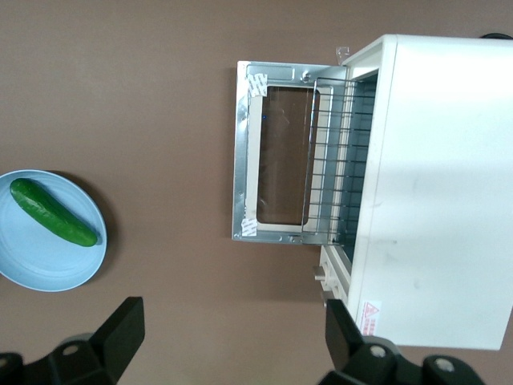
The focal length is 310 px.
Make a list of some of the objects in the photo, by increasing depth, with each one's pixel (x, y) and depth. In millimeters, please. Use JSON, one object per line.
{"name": "white toaster oven", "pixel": [394, 160], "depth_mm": 323}
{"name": "green cucumber", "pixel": [43, 208], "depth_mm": 506}
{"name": "light blue plate", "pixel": [31, 257], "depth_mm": 563}

